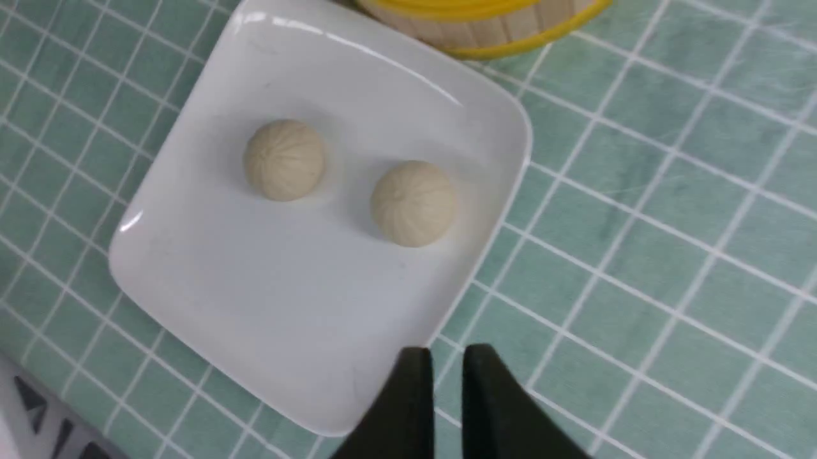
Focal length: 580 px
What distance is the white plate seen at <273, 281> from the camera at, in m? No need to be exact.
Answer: roughly 0.40 meters
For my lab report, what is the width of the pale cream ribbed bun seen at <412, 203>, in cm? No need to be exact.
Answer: roughly 5 centimeters
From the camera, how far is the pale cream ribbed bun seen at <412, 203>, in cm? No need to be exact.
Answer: roughly 35 centimeters
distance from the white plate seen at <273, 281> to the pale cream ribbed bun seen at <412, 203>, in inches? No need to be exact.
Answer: roughly 5 inches
